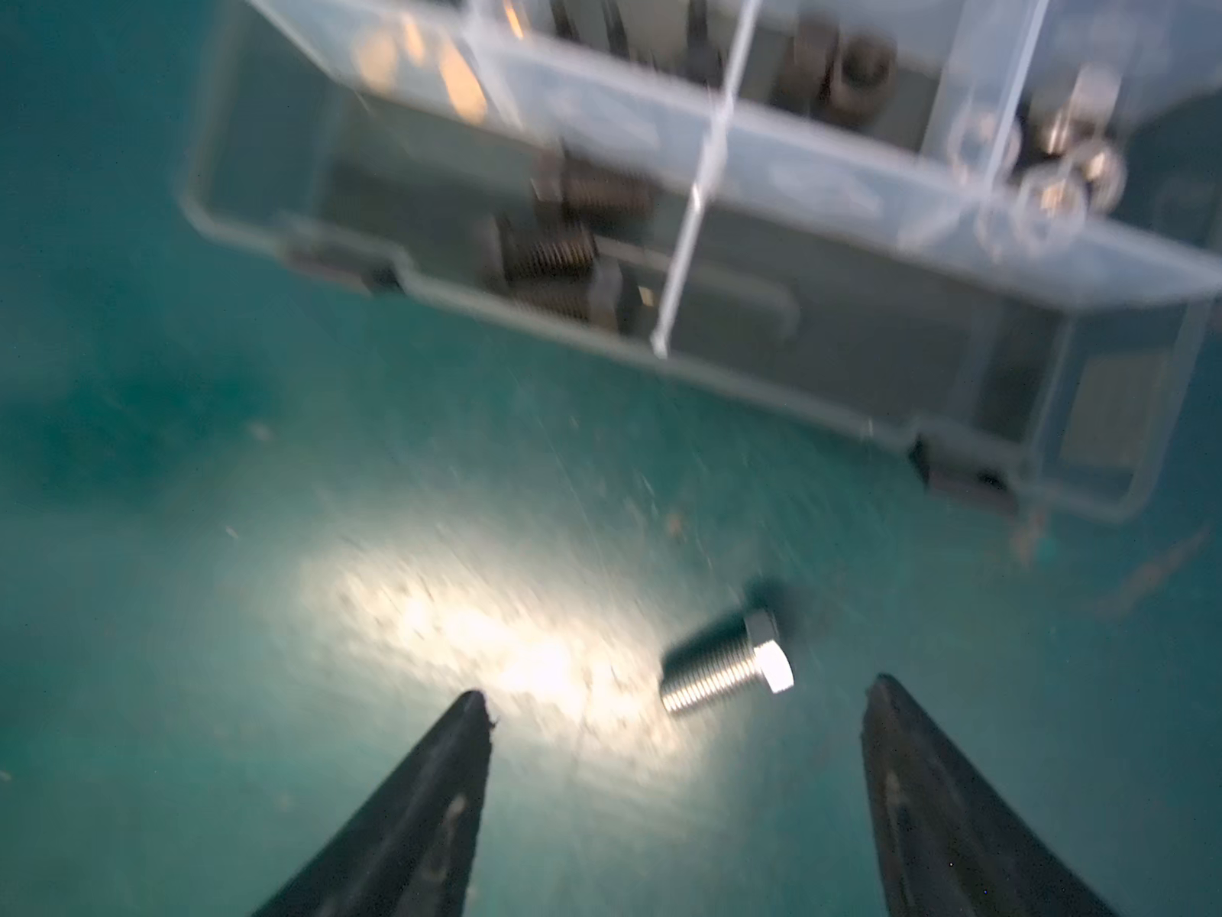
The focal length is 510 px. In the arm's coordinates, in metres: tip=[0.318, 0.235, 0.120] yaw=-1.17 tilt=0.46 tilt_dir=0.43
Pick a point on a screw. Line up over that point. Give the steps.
Screw: pixel (742, 660)
Where the gripper would land: (668, 585)
Offset right in the image ≈ 0.027 m
Offset up in the image ≈ -0.021 m
Image right, in the arm's axes = (cos(yaw), sin(yaw)) = (cos(-1.17), sin(-1.17)) = (0.390, -0.921)
Image up, in the arm's axes = (-sin(yaw), cos(yaw)) = (0.921, 0.390)
Move = offset right × image right + offset up × image up = 0.027 × (0.390, -0.921) + (-0.021) × (0.921, 0.390) = (-0.009, -0.033) m
Target = tip + move = (0.318, 0.235) + (-0.009, -0.033) = (0.309, 0.202) m
Distance to move = √((-0.009)² + (-0.033)²) = 0.034 m
Lined up already (within 0.02 m)? 0.034 ≥ 0.02, so no
